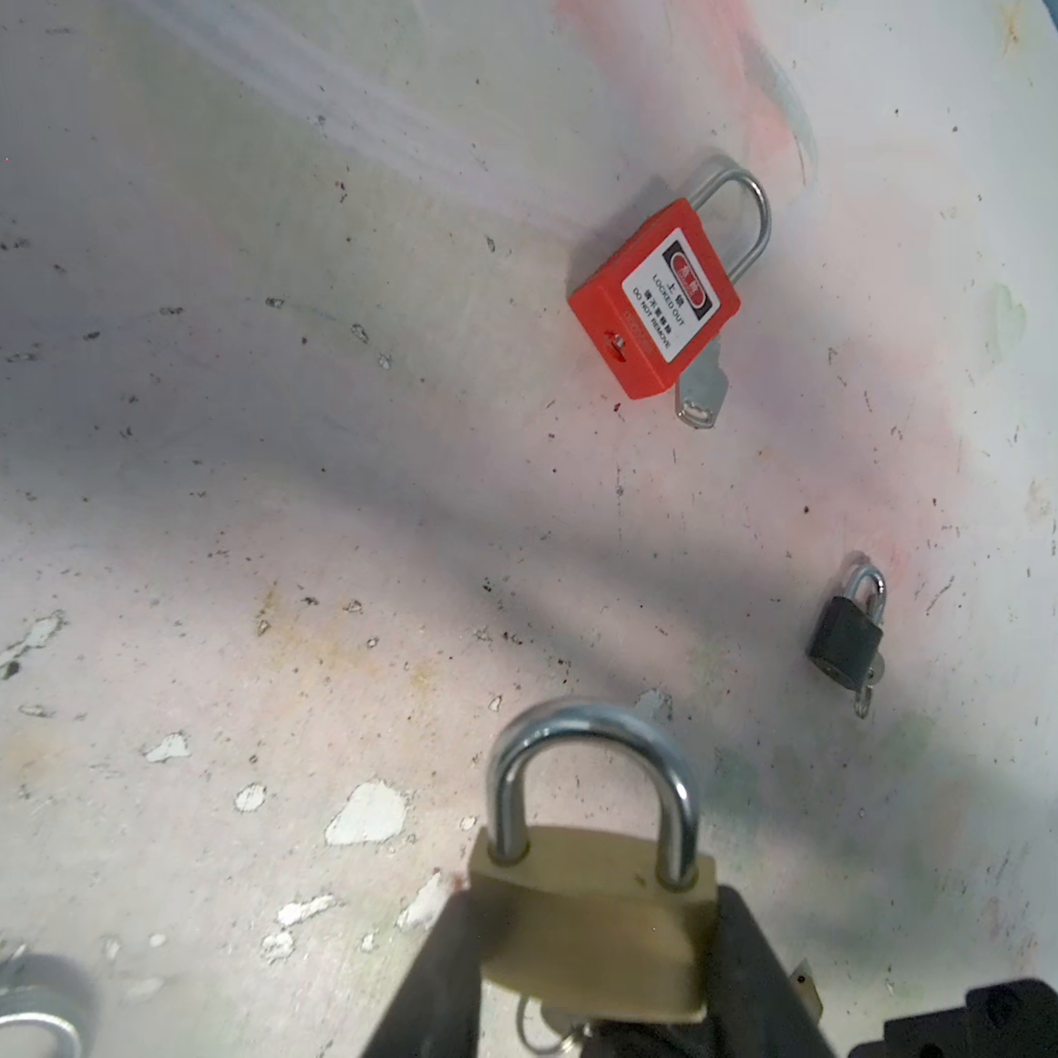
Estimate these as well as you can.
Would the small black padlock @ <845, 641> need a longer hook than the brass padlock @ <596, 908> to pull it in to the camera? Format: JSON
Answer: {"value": "yes"}
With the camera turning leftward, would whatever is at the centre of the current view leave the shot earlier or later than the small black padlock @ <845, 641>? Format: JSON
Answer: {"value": "later"}
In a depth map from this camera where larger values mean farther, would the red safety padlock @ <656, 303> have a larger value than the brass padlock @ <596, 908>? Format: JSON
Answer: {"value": "yes"}
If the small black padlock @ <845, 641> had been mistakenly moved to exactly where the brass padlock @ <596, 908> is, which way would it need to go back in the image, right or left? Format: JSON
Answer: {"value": "right"}
